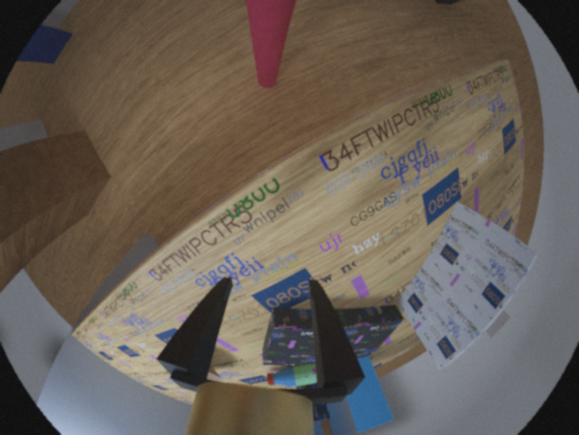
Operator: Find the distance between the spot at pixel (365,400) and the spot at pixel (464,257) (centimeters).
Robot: 34.4
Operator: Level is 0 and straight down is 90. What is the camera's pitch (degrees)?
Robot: 65
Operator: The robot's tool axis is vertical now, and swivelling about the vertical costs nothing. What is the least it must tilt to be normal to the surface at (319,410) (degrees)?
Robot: 90
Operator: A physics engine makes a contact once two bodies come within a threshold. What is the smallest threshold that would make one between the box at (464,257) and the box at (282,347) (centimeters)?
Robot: 0.8
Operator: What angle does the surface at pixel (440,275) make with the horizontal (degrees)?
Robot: 90
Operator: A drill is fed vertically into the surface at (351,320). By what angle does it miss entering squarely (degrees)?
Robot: 90
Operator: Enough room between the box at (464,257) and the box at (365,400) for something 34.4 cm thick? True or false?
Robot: False.
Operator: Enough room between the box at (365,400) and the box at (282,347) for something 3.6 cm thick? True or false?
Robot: True.
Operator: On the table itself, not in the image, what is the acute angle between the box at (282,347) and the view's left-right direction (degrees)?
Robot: 12
